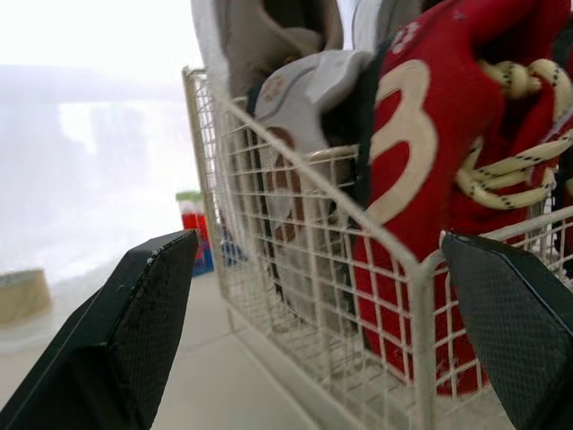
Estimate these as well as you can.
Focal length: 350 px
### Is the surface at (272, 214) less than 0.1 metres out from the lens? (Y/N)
N

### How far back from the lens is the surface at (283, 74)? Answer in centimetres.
18.4 centimetres

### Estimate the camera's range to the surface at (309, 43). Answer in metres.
0.224 metres

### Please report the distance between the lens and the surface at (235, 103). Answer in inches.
8.3 inches

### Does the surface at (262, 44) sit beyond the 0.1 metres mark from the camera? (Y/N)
Y

